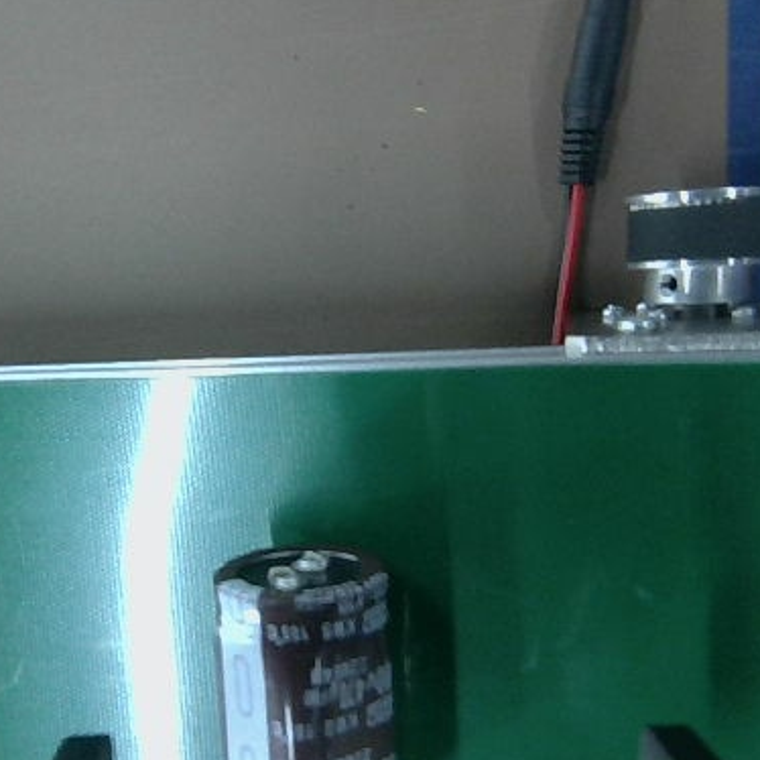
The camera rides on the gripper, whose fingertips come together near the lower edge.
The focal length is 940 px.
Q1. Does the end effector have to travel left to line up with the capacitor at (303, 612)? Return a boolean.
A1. True

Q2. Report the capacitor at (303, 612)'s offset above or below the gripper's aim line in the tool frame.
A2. Up: 2.7 centimeters

